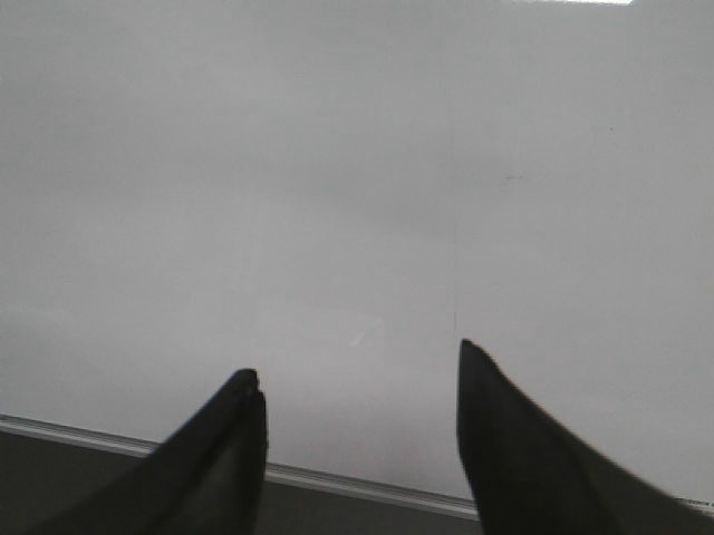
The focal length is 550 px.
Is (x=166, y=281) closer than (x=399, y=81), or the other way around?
(x=399, y=81)

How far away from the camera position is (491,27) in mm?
274

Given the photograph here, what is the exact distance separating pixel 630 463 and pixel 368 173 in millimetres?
261

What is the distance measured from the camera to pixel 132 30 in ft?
1.005

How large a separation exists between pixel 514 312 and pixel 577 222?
0.066 meters

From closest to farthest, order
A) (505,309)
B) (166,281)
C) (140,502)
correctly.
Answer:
(140,502) < (505,309) < (166,281)

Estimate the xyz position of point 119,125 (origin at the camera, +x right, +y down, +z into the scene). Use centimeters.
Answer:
(-14.0, -7.8, 33.2)

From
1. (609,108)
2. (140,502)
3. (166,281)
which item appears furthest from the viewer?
(166,281)

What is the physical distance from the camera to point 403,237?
13.00 inches

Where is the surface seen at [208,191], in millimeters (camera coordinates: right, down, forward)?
(-90, -39, 341)

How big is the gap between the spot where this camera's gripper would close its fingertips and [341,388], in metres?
0.278

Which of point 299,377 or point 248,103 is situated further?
point 299,377

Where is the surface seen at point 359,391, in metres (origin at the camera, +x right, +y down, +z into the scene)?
(0.004, 0.096, 0.385)

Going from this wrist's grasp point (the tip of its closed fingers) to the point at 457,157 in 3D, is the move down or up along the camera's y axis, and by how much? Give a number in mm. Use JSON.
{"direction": "up", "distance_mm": 86}

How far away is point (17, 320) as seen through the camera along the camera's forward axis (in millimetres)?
413

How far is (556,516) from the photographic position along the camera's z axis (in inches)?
2.57

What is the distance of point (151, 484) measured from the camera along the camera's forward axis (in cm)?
7.3

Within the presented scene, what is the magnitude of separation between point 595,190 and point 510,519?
0.251 meters

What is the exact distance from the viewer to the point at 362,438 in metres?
0.402

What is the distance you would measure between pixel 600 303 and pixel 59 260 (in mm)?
354

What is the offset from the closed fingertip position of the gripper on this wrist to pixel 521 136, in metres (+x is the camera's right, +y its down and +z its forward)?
(0.086, -0.095, 0.177)

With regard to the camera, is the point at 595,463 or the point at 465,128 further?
the point at 465,128

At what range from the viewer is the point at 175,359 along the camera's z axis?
0.402m

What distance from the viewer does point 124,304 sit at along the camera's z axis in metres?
0.389

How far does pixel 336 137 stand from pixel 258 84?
52mm

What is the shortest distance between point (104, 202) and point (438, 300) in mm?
224

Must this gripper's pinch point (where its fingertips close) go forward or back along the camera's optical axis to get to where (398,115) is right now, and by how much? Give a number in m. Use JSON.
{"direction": "forward", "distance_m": 0.184}
